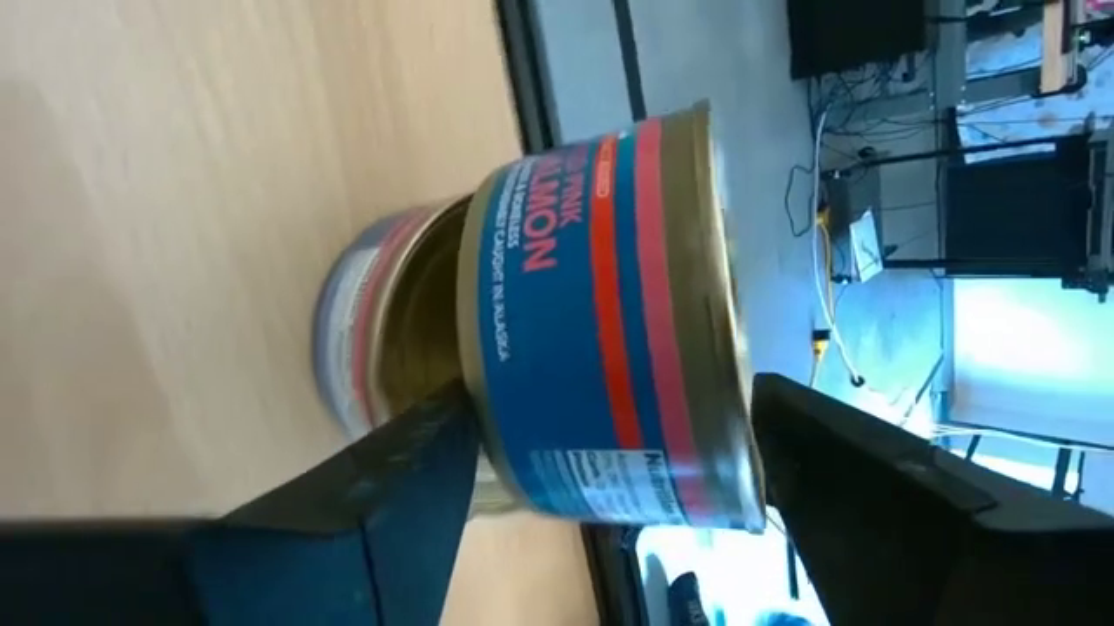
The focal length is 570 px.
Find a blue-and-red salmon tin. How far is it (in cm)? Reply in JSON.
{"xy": [601, 329], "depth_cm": 8.9}
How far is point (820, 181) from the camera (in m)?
2.408
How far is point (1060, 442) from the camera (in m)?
3.357
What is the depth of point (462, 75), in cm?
18.3
